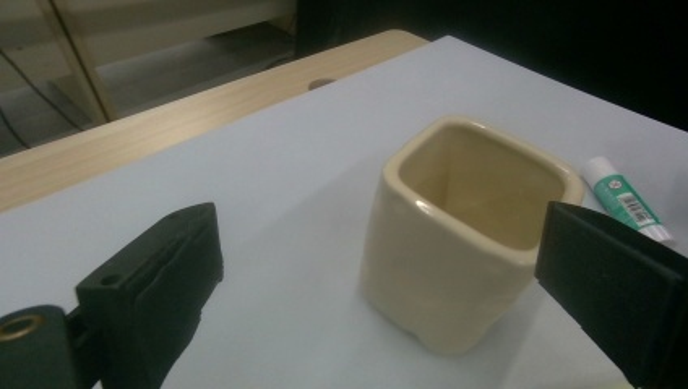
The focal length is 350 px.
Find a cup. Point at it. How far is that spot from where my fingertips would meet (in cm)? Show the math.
Where the fingertips would meet: pixel (374, 218), depth: about 11.4 cm
Cup: pixel (455, 243), depth: about 14.4 cm
Forward = object depth - fingertip depth = 14.4 - 11.4 = 3.0 cm
Right of the fingertips: about 3.6 cm
Down from the fingertips: about 1.3 cm
Total distance = sqrt(forward^2 + right^2 + down^2) = sqrt(3.0^2 + 3.6^2 + 1.3^2) = 4.9 cm
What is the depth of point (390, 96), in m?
0.416
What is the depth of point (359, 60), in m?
0.520
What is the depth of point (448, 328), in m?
0.182
